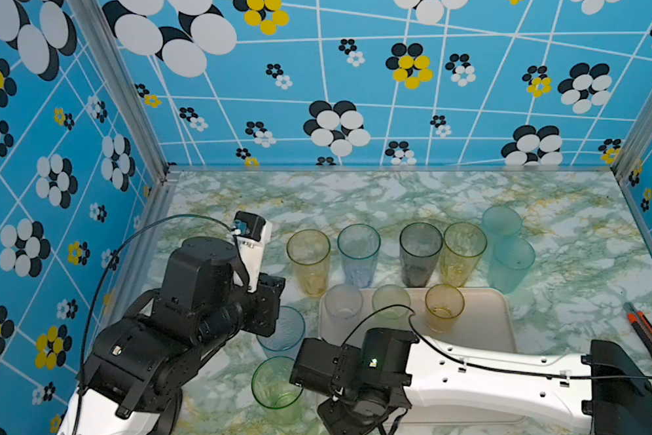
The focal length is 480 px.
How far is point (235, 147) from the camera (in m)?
1.23
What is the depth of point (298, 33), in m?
0.99
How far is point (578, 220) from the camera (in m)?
1.13
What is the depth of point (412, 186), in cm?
119.4
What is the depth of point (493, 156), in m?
1.26
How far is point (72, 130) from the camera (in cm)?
91.2
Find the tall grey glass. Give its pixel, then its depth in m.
(420, 245), 0.978 m
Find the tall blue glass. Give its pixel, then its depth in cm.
(359, 244), 98.4 cm
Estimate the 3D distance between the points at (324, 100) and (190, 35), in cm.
31.5
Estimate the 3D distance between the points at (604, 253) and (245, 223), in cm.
83.8
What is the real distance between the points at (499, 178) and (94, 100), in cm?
93.5
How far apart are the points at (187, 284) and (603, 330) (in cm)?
82.7
